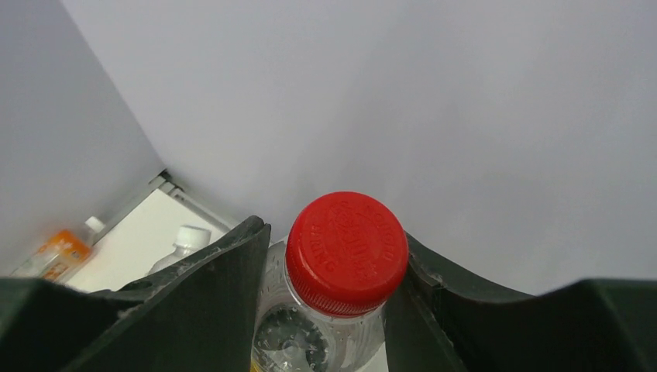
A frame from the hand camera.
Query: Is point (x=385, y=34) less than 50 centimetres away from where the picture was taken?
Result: Yes.
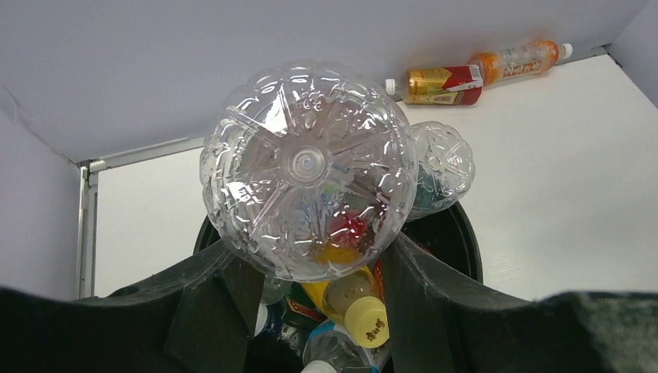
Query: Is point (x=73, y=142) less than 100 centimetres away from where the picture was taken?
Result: Yes.
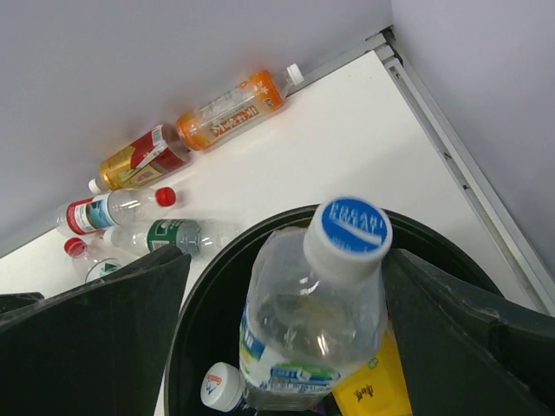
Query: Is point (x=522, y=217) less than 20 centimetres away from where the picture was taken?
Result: No.
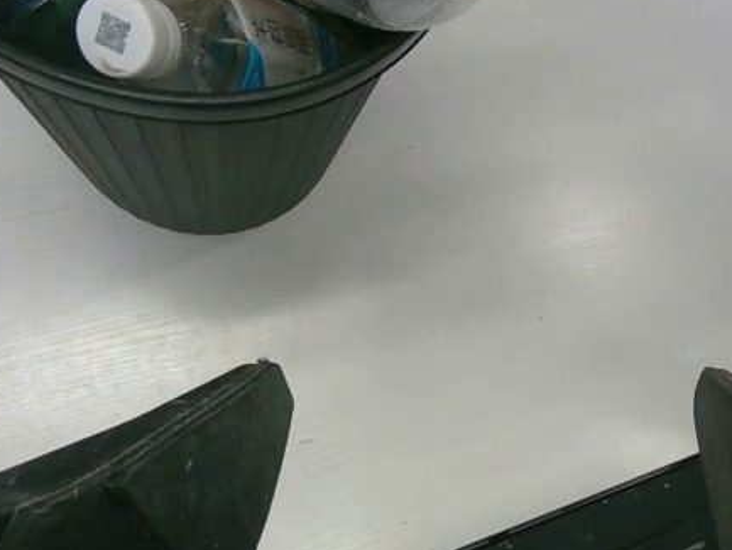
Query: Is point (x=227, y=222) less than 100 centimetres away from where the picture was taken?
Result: Yes.
